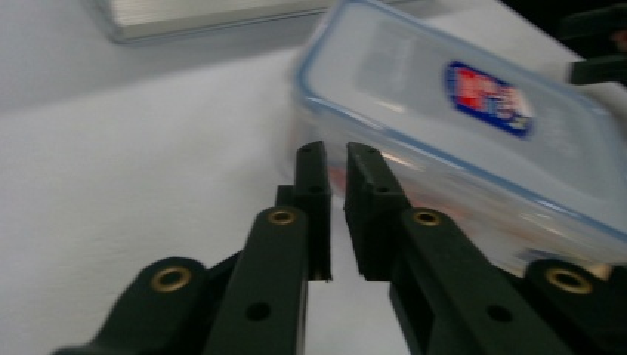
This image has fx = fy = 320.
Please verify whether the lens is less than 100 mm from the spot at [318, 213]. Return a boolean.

True

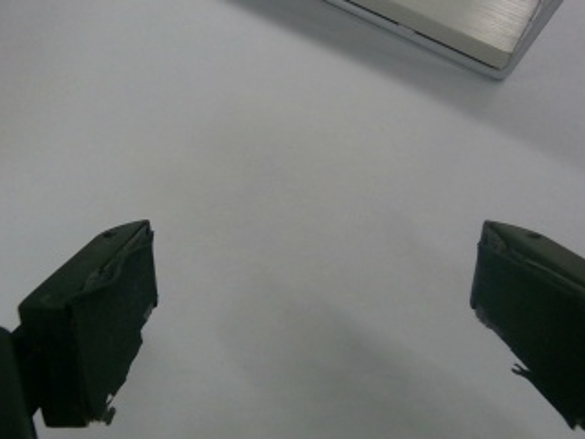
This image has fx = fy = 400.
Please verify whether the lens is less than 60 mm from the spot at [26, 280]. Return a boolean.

False

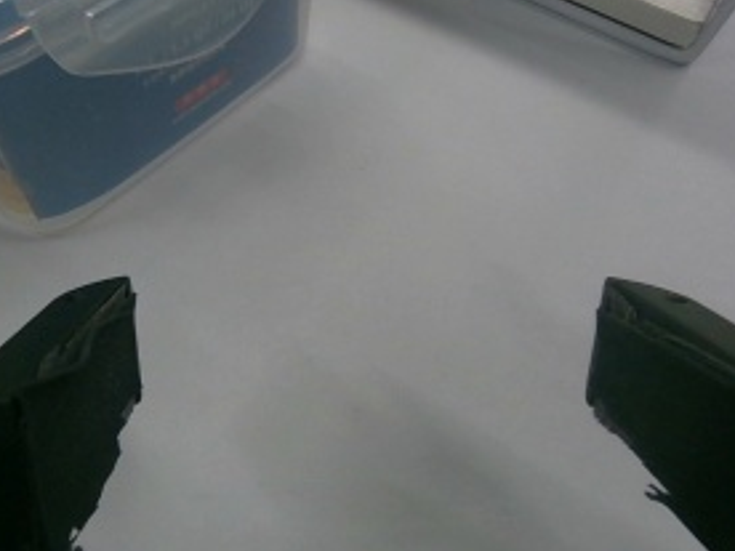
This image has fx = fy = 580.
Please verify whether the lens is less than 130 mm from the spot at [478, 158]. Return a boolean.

False

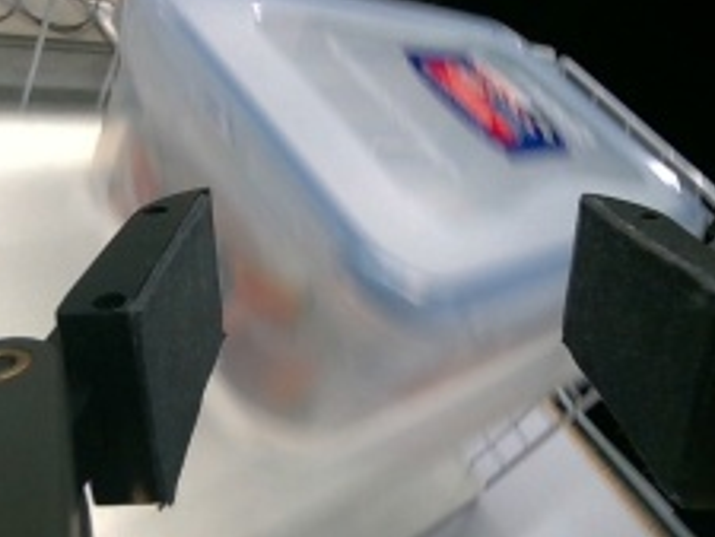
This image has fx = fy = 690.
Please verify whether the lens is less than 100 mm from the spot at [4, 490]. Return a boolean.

True

